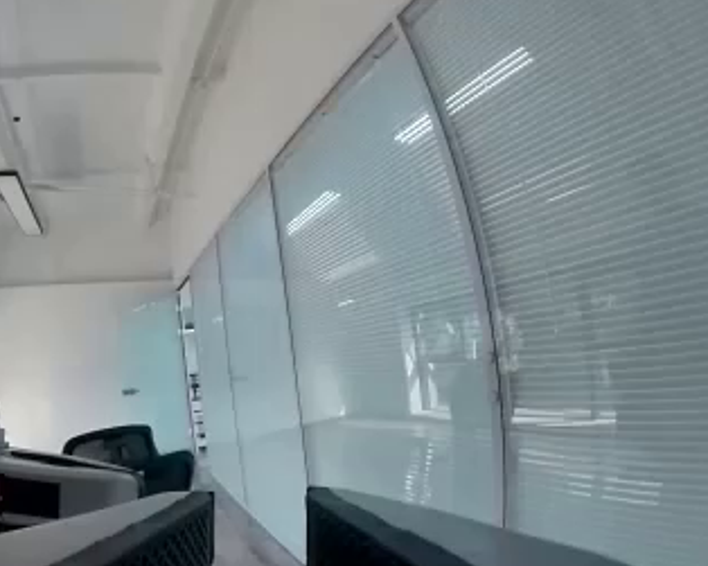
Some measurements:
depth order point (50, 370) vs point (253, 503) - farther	Point (50, 370)
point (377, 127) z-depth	1.32 m
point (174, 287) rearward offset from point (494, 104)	3.43 m
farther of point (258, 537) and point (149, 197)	Point (149, 197)
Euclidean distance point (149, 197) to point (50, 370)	2.65 m
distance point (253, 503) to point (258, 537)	0.33 m
